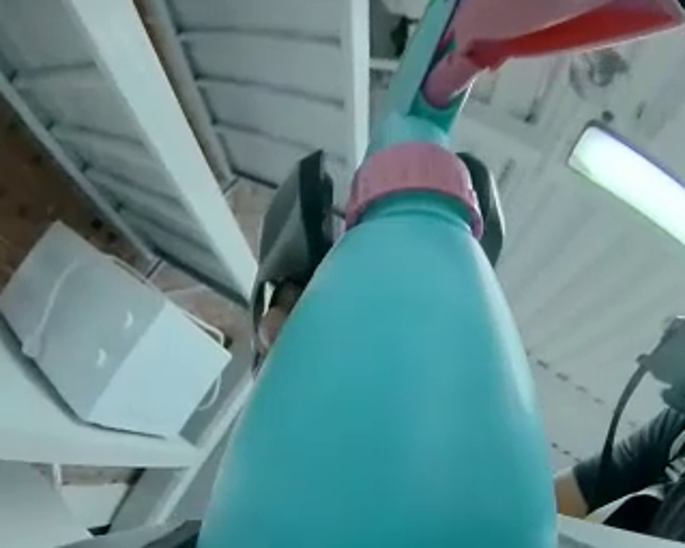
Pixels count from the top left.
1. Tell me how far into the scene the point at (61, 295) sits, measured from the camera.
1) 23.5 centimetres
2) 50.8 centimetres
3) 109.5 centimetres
2
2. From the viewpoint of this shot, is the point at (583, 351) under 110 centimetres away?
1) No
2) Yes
1
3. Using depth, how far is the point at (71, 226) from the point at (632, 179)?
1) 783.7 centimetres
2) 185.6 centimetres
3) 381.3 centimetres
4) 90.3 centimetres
2
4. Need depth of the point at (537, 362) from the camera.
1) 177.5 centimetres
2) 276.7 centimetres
2
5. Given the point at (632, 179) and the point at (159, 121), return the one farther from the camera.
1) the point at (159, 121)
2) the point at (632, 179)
2
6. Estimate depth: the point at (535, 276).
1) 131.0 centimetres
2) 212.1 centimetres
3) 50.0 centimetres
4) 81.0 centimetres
2
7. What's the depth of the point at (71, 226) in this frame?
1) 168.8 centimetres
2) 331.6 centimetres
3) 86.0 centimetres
3
